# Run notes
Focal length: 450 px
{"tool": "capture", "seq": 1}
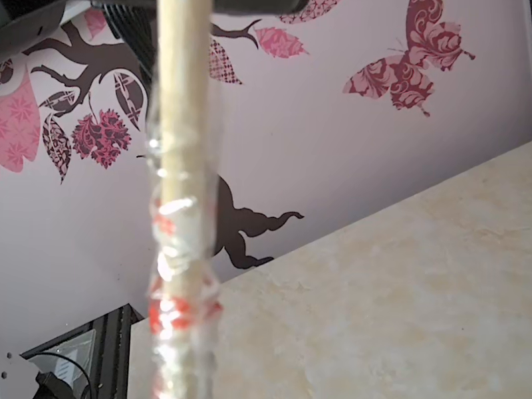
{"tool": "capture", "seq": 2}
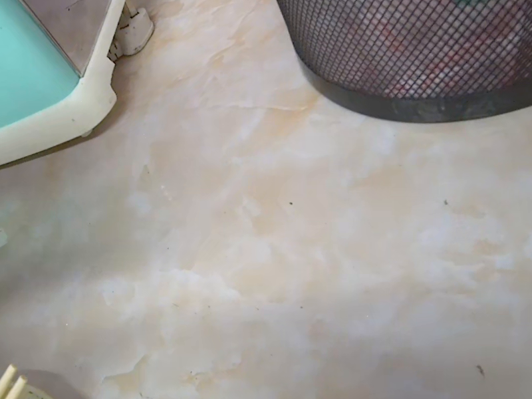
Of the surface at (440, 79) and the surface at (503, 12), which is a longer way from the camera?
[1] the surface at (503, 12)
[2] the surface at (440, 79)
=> [2] the surface at (440, 79)
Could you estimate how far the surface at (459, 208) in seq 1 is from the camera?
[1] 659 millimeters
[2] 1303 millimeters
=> [1] 659 millimeters
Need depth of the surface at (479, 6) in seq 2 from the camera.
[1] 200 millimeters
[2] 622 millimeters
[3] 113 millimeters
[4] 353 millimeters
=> [1] 200 millimeters
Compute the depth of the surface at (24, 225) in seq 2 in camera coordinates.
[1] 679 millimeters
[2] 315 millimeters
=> [2] 315 millimeters
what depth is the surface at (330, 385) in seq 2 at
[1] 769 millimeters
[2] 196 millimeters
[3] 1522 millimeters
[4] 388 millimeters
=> [2] 196 millimeters
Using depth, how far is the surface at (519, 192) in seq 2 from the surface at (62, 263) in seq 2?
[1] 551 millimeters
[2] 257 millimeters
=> [2] 257 millimeters
